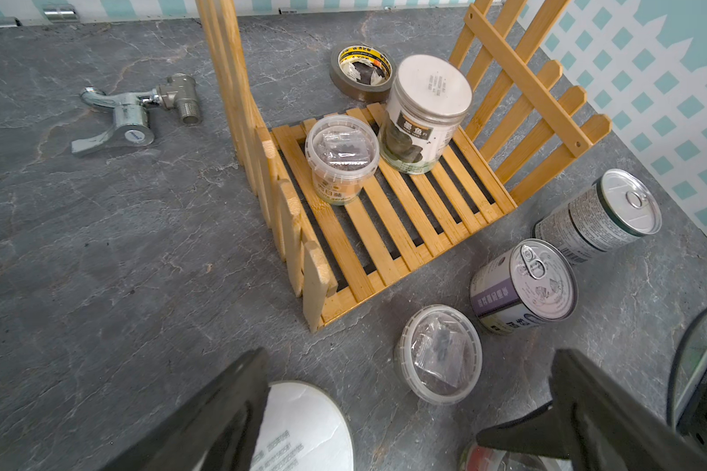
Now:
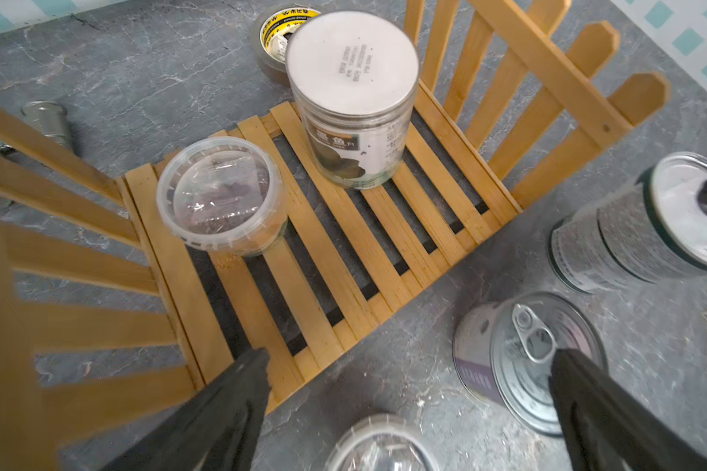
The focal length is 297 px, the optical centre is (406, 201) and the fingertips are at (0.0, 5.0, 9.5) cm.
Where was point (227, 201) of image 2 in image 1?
[347, 155]
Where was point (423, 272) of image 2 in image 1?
[453, 234]
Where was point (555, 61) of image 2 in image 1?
[551, 104]
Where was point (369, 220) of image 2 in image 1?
[416, 195]
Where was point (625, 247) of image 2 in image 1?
[586, 223]
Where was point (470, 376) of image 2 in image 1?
[486, 301]
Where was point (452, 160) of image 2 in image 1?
[471, 166]
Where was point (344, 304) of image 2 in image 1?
[401, 247]
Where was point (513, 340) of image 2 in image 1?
[522, 264]
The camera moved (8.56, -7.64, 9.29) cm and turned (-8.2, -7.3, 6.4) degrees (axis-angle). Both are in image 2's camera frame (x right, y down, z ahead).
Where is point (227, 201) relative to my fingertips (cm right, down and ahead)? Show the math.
Same point in image 1: (347, 155)
Lens distortion: small
Corrected for the turn = (347, 155) rotated by (8.2, 7.3, -6.4) degrees = (377, 116)
Parallax in x = 377 − 227 = 150 px
Pixels from centre = 377 − 406 = -29 px
Depth = (focal length × move right − pixels from centre × move ahead) / parallax = (297 × 8.56 − (-29) × 9.29) / 150 = (2542.32 − (-269.41)) / 150 = 2811.73 / 150 = 18.7 cm
Right of the camera = (x − centre x) × depth / focal length = (227 − 406) × 18.7 / 297 = -11.3 cm
Down from the camera = (y − centre y) × depth / focal length = (201 − 201) × 18.7 / 297 = 0.0 cm
From the fingertips = (right, down, depth) − fingertips = (-11.3, 0.0, 18.7) − (0.0, 5.0, 9.5) = (-11.3, -5.0, 9.2) cm
Would the fingertips close on that exact spot? no
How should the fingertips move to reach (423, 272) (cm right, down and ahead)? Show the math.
Same point in image 1: (453, 234)
Lens distortion: small
Corrected for the turn = (453, 234) rotated by (8.2, 7.3, -6.4) degrees = (494, 184)
Parallax in y = 184 − 272 = -88 px
Pixels from centre = 184 − 201 = -17 px
Depth = (focal length × move down − pixels from centre × move ahead) / parallax = (297 × (-7.64) − (-17) × 9.29) / (-88) = (-2269.08 − (-157.93)) / (-88) = -2111.15 / (-88) = 24.0 cm
Right of the camera ≈ 1.4 cm
Down from the camera ≈ 5.4 cm
From the fingertips = (right, down, depth) − fingertips = (1.4, 5.4, 24.0) − (0.0, 5.0, 9.5) = (1.4, 0.4, 14.5) cm
Would the fingertips close on that exact spot? no
